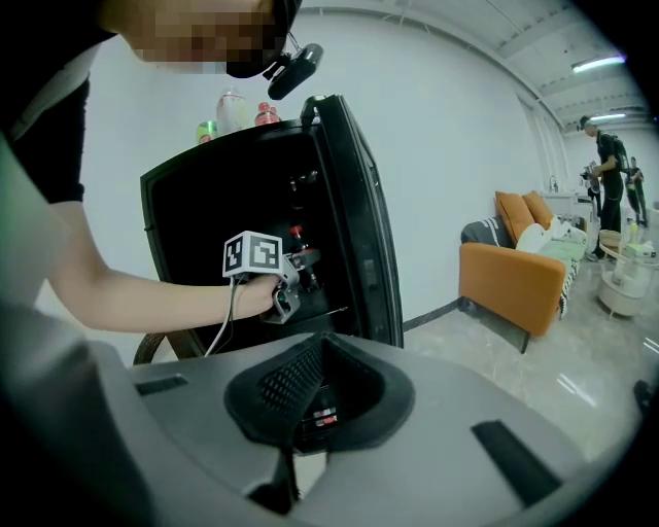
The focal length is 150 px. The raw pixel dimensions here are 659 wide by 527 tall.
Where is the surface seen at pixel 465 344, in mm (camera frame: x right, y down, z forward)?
(834, 532, 703)

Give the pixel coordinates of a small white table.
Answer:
(628, 277)

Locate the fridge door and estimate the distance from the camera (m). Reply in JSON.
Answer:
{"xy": [360, 226], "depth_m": 0.216}

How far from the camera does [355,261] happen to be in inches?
9.26

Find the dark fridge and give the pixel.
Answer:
[207, 206]

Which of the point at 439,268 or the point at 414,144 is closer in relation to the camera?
the point at 414,144

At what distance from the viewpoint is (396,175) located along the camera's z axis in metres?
0.75

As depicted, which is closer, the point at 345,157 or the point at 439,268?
the point at 345,157

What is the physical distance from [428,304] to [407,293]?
0.727ft

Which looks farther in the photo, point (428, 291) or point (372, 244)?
point (428, 291)

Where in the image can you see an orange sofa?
[510,262]

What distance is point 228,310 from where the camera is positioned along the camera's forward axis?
0.20m

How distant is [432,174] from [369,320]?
97.2 centimetres

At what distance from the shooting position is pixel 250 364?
62 mm

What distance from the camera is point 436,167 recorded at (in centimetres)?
76.2

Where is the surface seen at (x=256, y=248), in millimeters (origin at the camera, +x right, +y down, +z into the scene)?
(-109, -15, 216)

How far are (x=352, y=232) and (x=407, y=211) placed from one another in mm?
732

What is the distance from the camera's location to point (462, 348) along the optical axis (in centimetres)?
69.0

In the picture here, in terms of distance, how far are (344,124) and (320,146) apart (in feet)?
0.19

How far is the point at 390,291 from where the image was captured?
231 millimetres

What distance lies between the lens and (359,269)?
0.23 metres
